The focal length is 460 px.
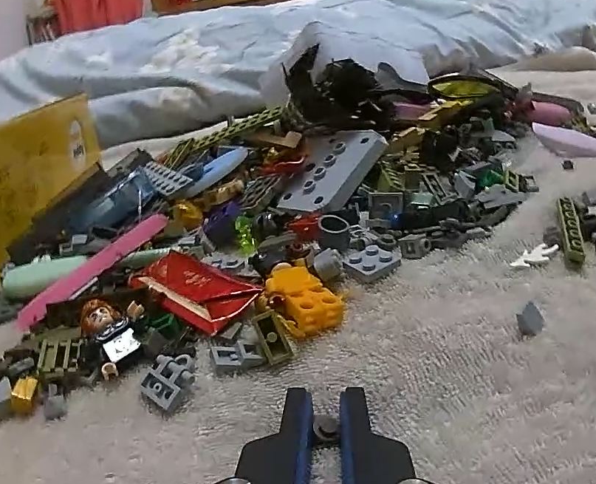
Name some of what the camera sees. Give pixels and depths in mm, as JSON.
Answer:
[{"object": "blue duvet", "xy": [330, 34], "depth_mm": 277}, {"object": "lone grey tile", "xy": [529, 318], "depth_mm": 126}, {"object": "olive beam", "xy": [571, 230], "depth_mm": 161}]

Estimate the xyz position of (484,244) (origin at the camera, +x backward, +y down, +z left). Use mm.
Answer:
(-169, 0, -74)

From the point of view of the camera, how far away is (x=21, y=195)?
0.279m

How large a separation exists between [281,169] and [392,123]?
0.084m

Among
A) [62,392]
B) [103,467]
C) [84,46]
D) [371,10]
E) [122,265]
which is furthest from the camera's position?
[84,46]

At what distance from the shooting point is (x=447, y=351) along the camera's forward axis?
126 mm

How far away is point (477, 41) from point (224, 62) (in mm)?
379

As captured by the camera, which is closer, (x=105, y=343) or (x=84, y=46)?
(x=105, y=343)

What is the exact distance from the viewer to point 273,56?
609 millimetres

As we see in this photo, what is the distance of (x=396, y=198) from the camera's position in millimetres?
210

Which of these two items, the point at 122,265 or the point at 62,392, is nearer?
the point at 62,392

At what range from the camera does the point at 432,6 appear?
2.265 ft

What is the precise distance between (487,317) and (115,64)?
2.479ft

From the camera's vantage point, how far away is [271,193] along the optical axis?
0.240 m

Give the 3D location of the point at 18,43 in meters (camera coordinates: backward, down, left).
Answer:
(-2.066, -1.166, 1.607)

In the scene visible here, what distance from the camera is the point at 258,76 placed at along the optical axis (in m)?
0.577

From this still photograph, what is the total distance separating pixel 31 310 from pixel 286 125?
0.194 m

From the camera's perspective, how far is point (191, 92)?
0.564 metres
